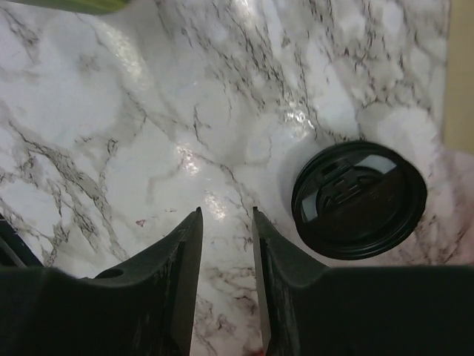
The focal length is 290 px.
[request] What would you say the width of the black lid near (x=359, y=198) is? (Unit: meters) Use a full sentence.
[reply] The width across the black lid near (x=359, y=198) works out to 0.096 m.
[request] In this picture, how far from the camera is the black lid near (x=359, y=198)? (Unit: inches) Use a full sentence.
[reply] The black lid near (x=359, y=198) is at a depth of 8.7 in.
